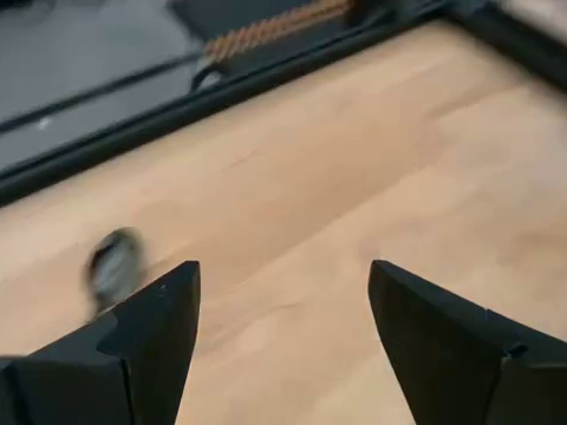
What's the distance from my viewpoint to the nearby spoon @ (x=112, y=262) in inches? Number only. 10.5
Can you tell if pixel (x=515, y=396) is more than 1 in away from the camera? yes
How much distance separates the camera from pixel (x=351, y=261) in inches? Number only. 11.8
Check whether the distance from the camera to pixel (x=488, y=168) exceeds 6 in. yes
Could you estimate how far pixel (x=51, y=190) is from the camera in inches? Number only. 12.0
Find the depth of pixel (x=113, y=126). Measure in inches. Number only. 13.0
Depth of pixel (x=12, y=206) from the viewer in inches? Number only. 11.6
